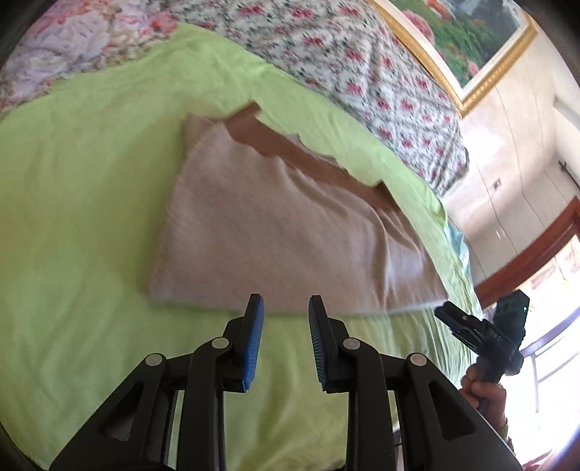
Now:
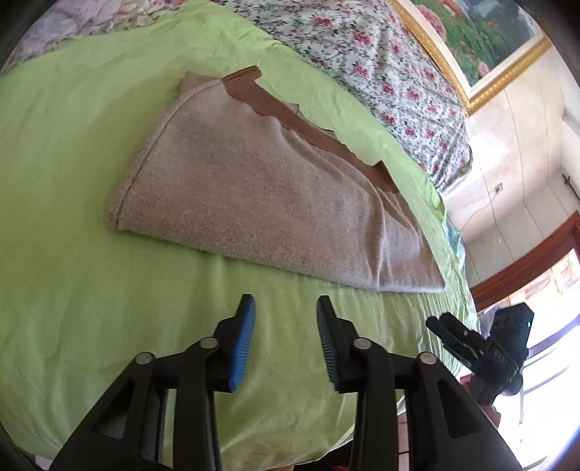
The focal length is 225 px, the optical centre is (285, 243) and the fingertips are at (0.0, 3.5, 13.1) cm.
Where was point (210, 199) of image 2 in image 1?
[234, 264]
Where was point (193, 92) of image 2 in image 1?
[199, 144]
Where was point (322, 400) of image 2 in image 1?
[341, 419]
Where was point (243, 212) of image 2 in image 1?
[264, 272]
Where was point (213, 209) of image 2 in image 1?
[238, 274]
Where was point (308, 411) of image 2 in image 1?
[330, 428]
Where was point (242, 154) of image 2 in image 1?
[255, 209]
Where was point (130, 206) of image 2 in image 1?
[166, 287]
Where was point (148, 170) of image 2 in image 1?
[174, 245]
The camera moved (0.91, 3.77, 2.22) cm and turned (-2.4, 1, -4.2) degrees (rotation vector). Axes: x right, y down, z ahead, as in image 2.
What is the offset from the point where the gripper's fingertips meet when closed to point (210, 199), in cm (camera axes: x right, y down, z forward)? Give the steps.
In image 1: (234, 264)
Lens distortion: small
Without the rotation = (234, 264) rotated by (2.4, -1, 4.2) degrees = (229, 251)
Shift in y = 251 - 199 = 52 px
Pixels from centre = 251 - 243 = 8 px
Depth = (focal length * move down - pixels from centre * move ahead) / shift = (225 * 3.77 - 8 * 2.22) / 52 = (848.25 - 17.76) / 52 = 830.49 / 52 = 16.0 cm
Right of the camera ≈ -5.6 cm
Down from the camera ≈ -3.3 cm
From the fingertips = (right, down, depth) - fingertips = (-5.6, -3.3, 16.0) - (0.0, 3.5, 13.1) = (-5.6, -6.8, 2.9) cm
Would the fingertips close on that exact spot? no
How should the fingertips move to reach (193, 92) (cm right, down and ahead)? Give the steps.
In image 1: (199, 144)
Lens distortion: too large to triangulate
Depth ≈ 18.6 cm
Right of the camera ≈ -9.9 cm
Down from the camera ≈ -16.2 cm
From the fingertips = (right, down, depth) - fingertips = (-9.9, -16.2, 18.6) - (0.0, 3.5, 13.1) = (-9.9, -19.7, 5.5) cm
Would the fingertips close on that exact spot? no
